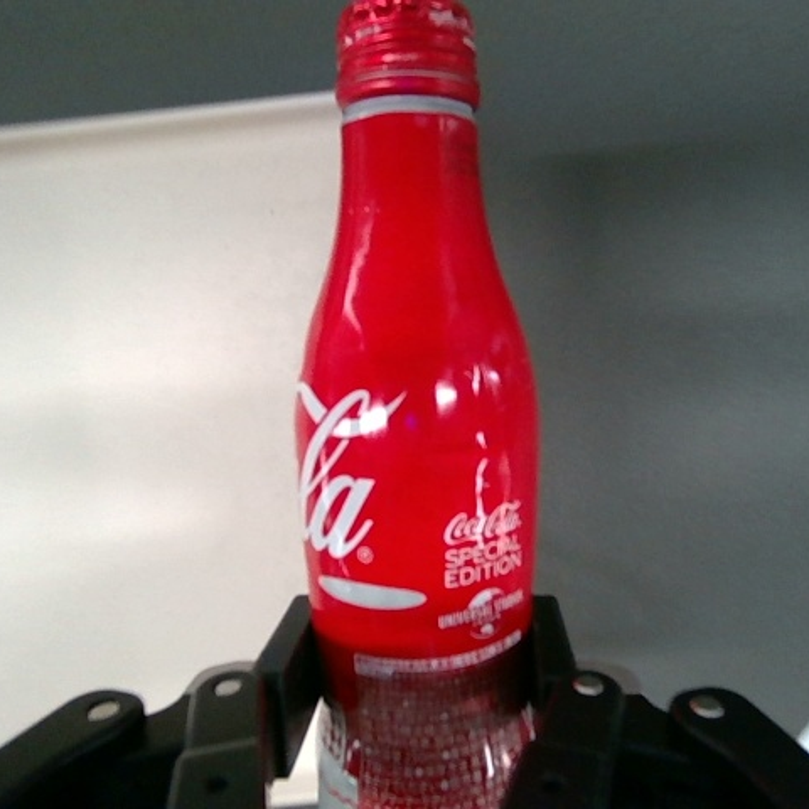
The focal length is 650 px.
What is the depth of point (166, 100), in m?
0.23
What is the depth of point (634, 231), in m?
0.24
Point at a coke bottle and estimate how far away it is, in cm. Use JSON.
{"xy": [418, 388], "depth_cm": 11.1}
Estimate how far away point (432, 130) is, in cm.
11.4
